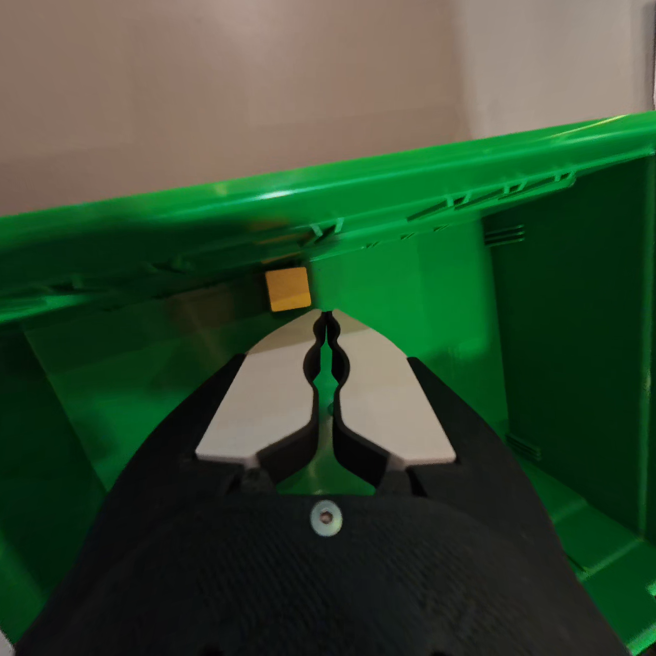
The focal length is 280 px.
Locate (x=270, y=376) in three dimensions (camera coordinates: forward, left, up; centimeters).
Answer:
(8.8, 1.8, -1.5)

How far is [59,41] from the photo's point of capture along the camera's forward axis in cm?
11.6

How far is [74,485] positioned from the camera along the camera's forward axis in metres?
0.130

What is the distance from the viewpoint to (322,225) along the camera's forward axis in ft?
0.266

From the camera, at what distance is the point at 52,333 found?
12.9 centimetres

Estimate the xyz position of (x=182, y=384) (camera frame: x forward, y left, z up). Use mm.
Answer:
(148, 78, -31)

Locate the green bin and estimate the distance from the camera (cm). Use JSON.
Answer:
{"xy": [390, 199], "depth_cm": 7.4}

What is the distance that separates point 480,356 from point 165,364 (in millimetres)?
204

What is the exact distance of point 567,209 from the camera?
0.138 metres

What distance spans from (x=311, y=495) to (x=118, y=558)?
0.035 m

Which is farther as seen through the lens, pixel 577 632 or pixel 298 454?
pixel 298 454

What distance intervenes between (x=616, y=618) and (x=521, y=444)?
0.304 ft

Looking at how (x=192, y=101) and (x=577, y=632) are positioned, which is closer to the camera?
(x=577, y=632)

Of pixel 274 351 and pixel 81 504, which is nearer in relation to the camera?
pixel 274 351

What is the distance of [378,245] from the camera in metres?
0.164

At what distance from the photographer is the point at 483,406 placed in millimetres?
207

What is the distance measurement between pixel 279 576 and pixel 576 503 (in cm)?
22.5

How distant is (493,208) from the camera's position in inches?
5.73
